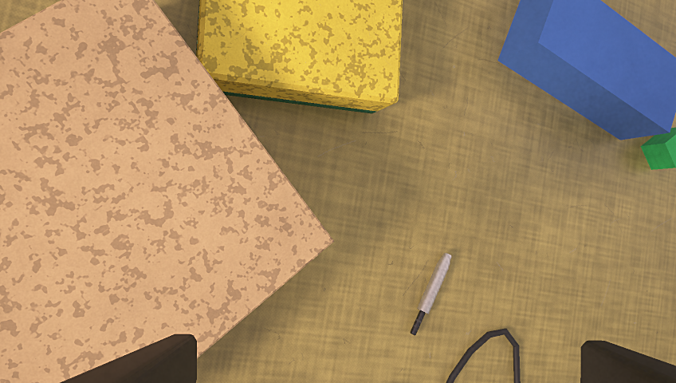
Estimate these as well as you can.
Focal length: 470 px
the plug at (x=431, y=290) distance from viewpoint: 26.5 cm.
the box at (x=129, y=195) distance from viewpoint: 17.4 cm.
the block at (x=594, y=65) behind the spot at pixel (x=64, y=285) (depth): 10.7 cm.
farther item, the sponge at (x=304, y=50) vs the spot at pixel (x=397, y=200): The spot at pixel (x=397, y=200).
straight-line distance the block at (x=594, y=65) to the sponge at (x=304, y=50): 17.3 cm.
